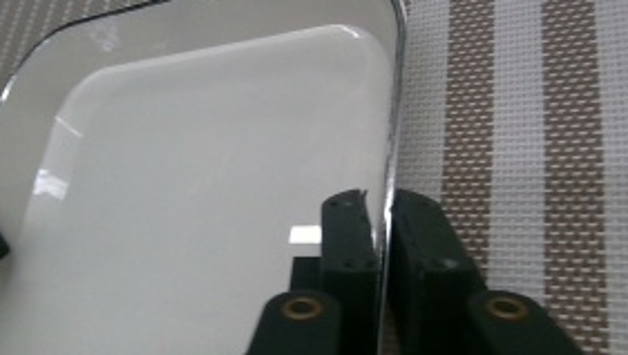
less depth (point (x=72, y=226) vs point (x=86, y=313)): point (x=86, y=313)
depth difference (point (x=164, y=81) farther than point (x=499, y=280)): 69 millimetres
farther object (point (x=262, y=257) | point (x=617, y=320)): point (x=262, y=257)
